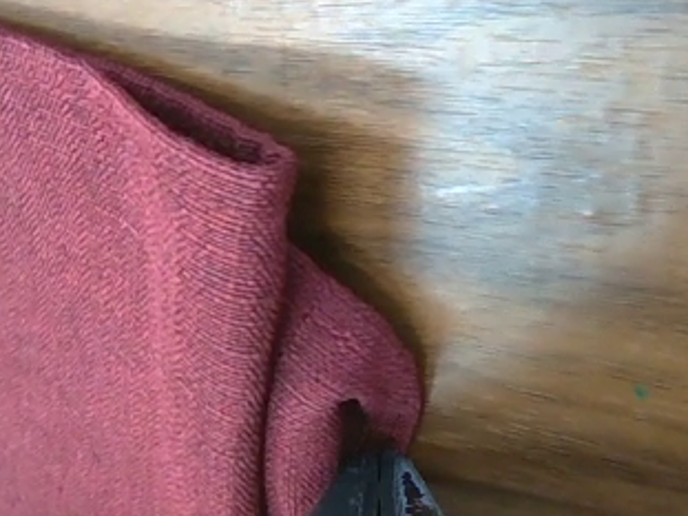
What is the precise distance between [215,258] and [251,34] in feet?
0.109

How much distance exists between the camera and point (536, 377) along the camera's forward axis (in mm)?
126

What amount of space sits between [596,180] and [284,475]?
0.071 m

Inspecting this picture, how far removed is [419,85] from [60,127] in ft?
0.226

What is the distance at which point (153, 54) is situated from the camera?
0.480ft

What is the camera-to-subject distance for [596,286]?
0.116 m

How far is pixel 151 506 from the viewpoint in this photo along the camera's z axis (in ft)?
0.586

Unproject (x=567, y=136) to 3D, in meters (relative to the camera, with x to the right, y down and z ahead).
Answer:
(0.028, -0.015, 0.112)

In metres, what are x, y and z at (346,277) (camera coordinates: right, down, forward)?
(0.000, 0.003, 0.140)

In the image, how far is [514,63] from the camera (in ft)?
0.369

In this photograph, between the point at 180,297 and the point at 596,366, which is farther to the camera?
the point at 180,297

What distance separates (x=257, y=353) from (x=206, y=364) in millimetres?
11

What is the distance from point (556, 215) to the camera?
0.116 m

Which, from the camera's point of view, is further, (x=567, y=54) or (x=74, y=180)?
(x=74, y=180)

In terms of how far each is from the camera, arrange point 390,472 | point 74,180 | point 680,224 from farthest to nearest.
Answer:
point 74,180, point 390,472, point 680,224

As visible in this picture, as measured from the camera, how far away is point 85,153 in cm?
15.5

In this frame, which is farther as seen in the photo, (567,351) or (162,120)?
(162,120)

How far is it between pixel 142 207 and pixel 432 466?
6.5cm

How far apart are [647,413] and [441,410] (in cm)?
3.4

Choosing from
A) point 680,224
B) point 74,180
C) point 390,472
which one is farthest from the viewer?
point 74,180

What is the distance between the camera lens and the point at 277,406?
140 mm

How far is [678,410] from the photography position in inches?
4.54

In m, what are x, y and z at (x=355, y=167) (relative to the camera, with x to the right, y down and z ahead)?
(0.002, -0.013, 0.132)
